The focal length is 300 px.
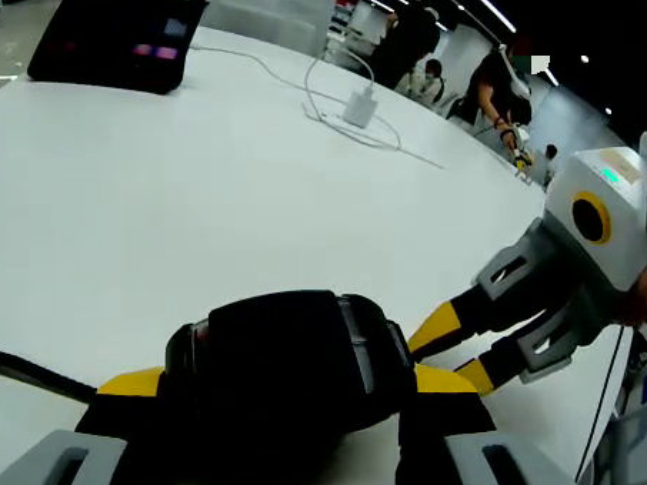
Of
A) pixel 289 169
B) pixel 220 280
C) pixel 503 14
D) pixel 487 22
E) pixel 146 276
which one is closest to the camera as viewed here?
pixel 146 276

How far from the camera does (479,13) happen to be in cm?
367.1

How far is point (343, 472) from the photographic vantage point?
0.405ft

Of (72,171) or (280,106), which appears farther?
(280,106)

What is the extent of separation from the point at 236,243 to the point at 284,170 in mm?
118

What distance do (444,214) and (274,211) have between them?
0.257 meters

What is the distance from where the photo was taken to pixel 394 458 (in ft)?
0.453

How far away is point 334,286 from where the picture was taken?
0.213 meters

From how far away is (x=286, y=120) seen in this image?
38.5 cm

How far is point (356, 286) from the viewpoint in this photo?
0.222 metres

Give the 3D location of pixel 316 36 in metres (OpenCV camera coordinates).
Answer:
(-0.008, -0.740, 0.904)

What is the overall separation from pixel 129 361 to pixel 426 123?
94.0 cm

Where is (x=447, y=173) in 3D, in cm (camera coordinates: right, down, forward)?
(24.7, -13.3, 54.9)

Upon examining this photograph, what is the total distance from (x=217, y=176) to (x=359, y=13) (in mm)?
6563

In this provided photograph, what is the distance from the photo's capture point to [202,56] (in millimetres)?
475

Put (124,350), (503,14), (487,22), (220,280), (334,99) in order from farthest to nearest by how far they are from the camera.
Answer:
(487,22) > (503,14) > (334,99) > (220,280) > (124,350)

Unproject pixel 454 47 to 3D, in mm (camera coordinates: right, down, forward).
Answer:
(2796, -3889, 4787)

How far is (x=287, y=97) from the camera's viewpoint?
45.9cm

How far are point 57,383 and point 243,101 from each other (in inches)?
15.43

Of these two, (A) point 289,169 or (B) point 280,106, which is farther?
(B) point 280,106

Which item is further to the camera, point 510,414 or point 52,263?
point 510,414

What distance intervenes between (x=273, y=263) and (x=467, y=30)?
263.48 inches

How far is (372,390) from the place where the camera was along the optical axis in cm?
8.0
